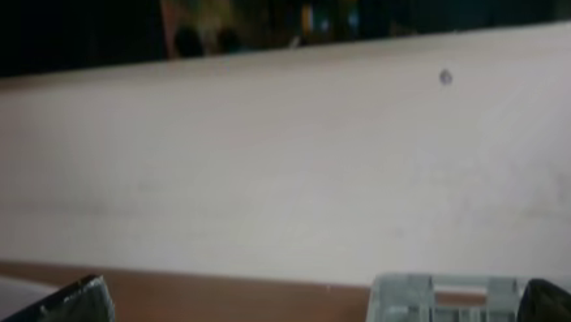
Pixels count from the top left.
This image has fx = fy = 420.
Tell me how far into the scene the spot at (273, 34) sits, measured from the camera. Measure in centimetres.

In camera coordinates, the spot at (273, 34) has a depth of 65.7 centimetres.

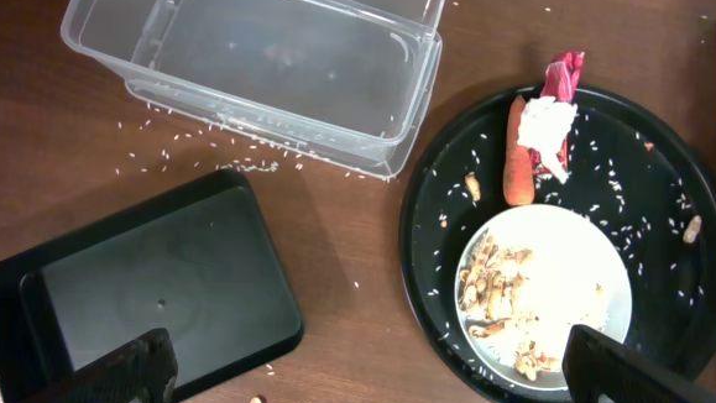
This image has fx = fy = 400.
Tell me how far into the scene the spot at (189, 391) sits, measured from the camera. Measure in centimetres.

In camera coordinates, the spot at (189, 391) has a depth of 39.3 centimetres.

